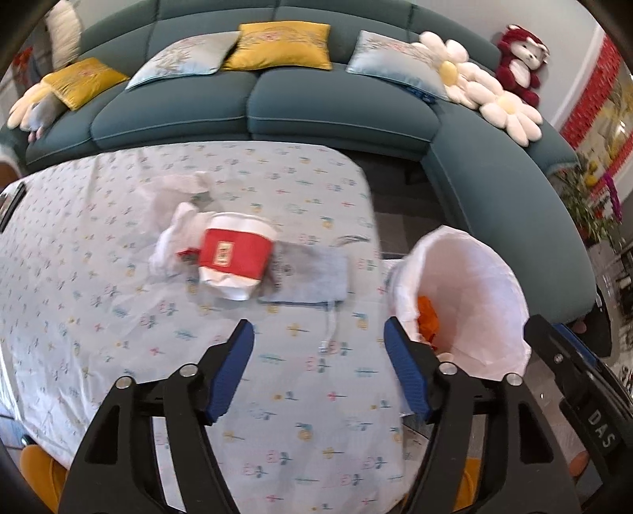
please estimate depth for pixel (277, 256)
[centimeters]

roughly 27.8 cm

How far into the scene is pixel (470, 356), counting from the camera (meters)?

roughly 0.348 m

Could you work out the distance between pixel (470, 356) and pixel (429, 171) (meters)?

roughly 0.745 m

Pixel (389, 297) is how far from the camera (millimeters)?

roughly 278 mm

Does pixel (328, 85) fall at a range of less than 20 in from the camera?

no

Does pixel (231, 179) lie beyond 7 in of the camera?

yes

